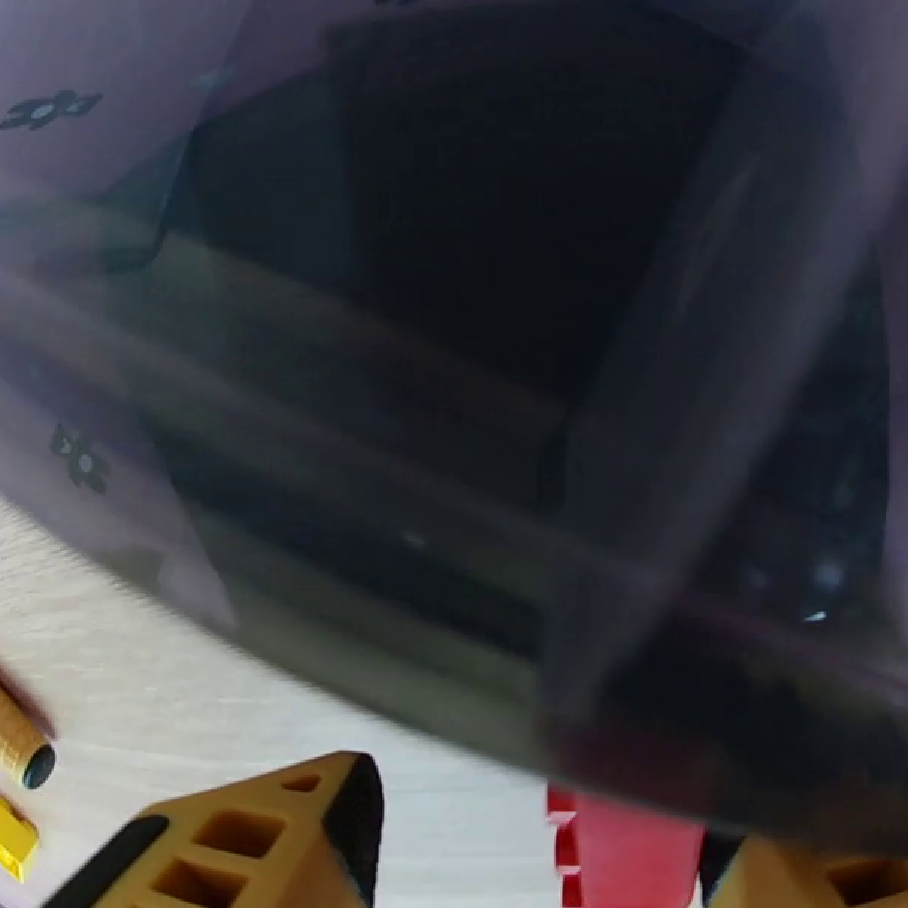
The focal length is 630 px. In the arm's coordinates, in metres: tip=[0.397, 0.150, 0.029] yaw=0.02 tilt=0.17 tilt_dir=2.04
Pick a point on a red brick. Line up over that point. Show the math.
Red brick: at (627, 853)
Where the gripper would land: (550, 701)
Gap right in the image ≈ 0.014 m
Gap up in the image ≈ -0.006 m
Image right, in the arm's axes = (cos(yaw), sin(yaw)) = (cos(0.02), sin(0.02)) = (1.000, 0.020)
Image up, in the arm's axes = (-sin(yaw), cos(yaw)) = (-0.020, 1.000)
Move = gap right * image right + gap up * image up = 0.014 * (1.000, 0.020) + (-0.006) * (-0.020, 1.000) = (0.014, -0.006) m
New position = tip + move = (0.397, 0.150) + (0.014, -0.006) = (0.411, 0.144) m
Distance to move = sqrt(0.014^2 + (-0.006)^2) = 0.015 m
Already lined up (within 0.02 m)? 0.015 < 0.02, so yes
